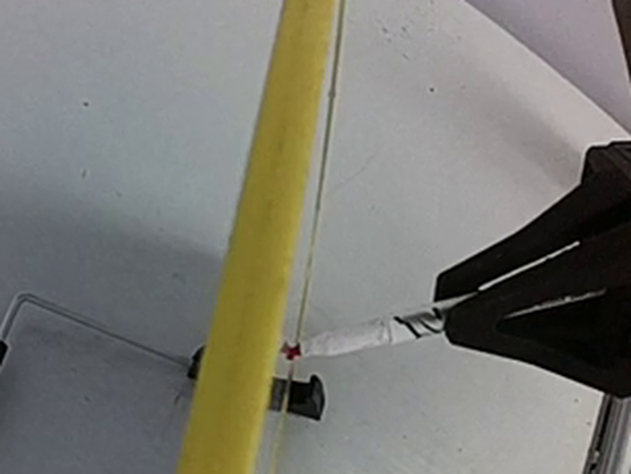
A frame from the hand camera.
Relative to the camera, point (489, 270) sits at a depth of 0.227 metres.
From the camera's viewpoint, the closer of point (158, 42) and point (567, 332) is point (567, 332).
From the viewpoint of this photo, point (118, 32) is 0.487 metres away.
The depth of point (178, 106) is 0.467 metres.
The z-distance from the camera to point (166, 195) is 0.422 metres.
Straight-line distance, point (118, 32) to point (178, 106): 0.081 metres.
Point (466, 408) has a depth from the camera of 0.429 metres.
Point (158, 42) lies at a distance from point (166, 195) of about 0.142 metres.
